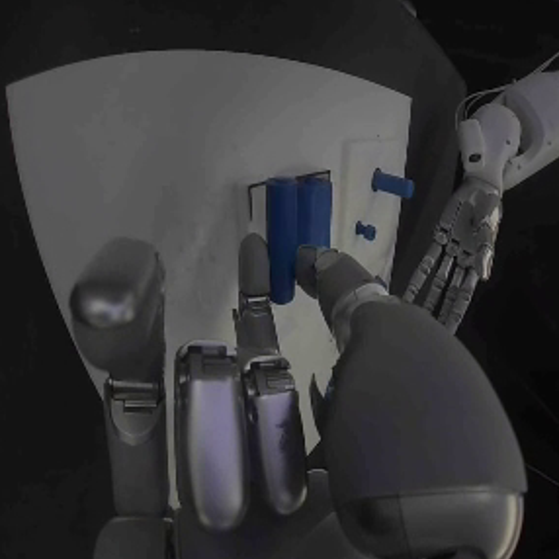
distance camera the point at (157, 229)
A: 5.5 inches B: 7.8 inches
A: 5.5 inches
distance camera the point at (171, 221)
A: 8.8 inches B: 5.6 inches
B: 5.6 inches
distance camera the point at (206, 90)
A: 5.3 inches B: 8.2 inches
A: 5.3 inches
